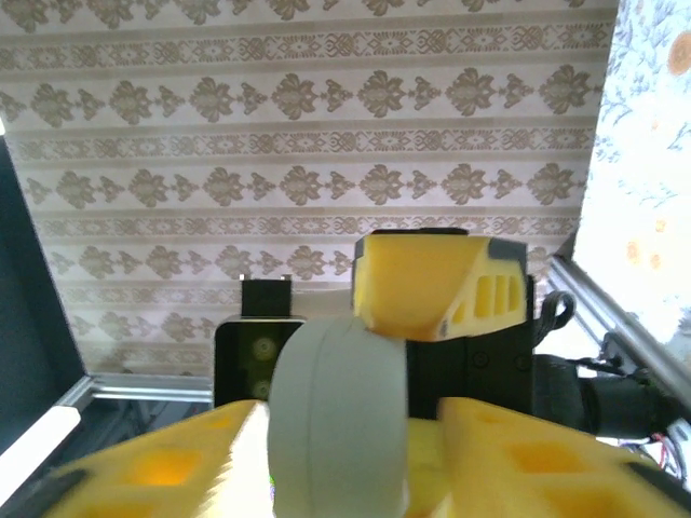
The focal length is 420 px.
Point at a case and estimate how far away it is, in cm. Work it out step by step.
Location: (340, 422)
Edges: (269, 416), (407, 416)
Apparent span = 407 - 269 = 138 px
Physical span ≈ 2.8 cm
Depth = focal length × physical span / apparent span = 420 × 2.8 / 138 = 8.5 cm
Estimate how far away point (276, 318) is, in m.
0.177
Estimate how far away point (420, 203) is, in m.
0.706
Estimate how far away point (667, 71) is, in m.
0.416
